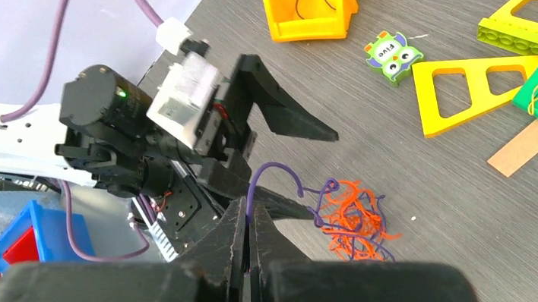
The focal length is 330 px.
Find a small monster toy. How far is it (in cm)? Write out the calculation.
Pixel: (392, 58)
Opposite edges: (378, 70), (406, 41)
Span in pixels = sqrt((406 - 378)^2 + (70 - 41)^2) = 40 px
Physical span ≈ 5.0 cm
Depth = focal length * physical span / span in pixels = 330 * 5.0 / 40 = 41.2 cm
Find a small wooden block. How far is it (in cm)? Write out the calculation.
Pixel: (537, 136)
Opposite edges: (515, 137), (532, 157)
Span in pixels = sqrt((532 - 515)^2 + (157 - 137)^2) = 26 px
Physical span ≈ 2.6 cm
Depth = focal length * physical span / span in pixels = 330 * 2.6 / 26 = 33.0 cm
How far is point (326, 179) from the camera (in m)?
0.46
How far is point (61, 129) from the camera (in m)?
0.34
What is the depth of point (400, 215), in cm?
39.7
